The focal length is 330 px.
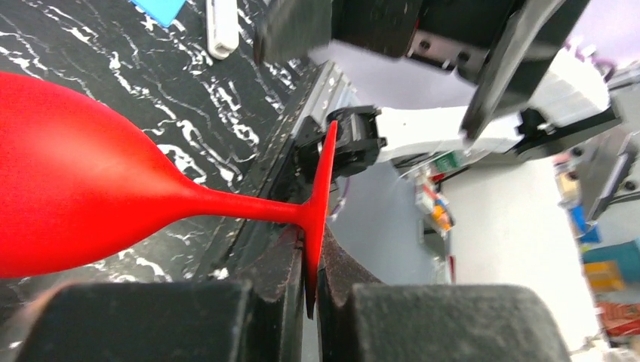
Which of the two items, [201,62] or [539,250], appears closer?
[201,62]

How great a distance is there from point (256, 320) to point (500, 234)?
278.7cm

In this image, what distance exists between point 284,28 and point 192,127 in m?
0.323

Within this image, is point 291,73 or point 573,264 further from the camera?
point 573,264

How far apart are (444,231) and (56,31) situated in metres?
0.900

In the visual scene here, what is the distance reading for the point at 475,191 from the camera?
2.821 metres

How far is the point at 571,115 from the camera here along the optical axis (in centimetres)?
38.3

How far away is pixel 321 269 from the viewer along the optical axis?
0.088 m

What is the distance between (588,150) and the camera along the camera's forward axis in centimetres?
74.2

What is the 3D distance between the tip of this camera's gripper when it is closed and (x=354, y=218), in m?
0.478

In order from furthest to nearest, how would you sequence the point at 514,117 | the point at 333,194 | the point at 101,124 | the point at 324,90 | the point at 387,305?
1. the point at 324,90
2. the point at 333,194
3. the point at 514,117
4. the point at 101,124
5. the point at 387,305

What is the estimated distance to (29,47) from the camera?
0.299 m

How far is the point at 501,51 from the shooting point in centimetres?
10.4

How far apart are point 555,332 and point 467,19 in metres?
0.172

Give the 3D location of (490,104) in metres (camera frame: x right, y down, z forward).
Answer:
(0.055, -0.025, 0.100)

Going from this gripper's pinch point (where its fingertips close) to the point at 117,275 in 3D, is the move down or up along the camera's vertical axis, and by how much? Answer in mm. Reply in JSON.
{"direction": "down", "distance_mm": 68}

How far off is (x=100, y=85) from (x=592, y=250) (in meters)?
2.737

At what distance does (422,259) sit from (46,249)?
0.780 m

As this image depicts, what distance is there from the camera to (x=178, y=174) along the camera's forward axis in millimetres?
128

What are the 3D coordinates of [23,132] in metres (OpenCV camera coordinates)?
(-0.091, -0.016, 0.101)

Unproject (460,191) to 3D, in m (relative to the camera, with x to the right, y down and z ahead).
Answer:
(1.319, 0.069, 2.926)

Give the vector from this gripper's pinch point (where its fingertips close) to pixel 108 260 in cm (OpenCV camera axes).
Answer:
(-18.8, 5.3, 15.0)

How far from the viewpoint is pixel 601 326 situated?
176.6cm

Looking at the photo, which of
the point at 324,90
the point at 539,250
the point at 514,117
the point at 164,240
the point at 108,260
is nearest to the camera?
the point at 108,260

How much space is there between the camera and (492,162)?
2842 mm

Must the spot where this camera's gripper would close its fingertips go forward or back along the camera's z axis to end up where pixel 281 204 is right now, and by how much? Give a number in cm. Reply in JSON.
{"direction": "back", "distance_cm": 2.3}

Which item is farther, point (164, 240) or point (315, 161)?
point (315, 161)
